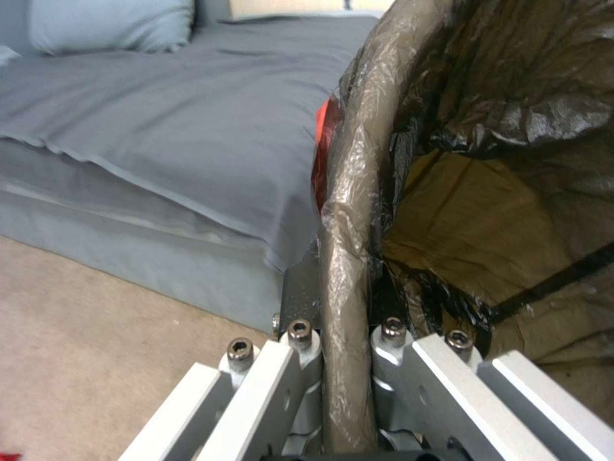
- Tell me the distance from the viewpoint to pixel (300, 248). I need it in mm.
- 439 mm
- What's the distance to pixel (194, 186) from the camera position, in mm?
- 435 mm
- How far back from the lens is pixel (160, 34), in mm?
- 869 mm
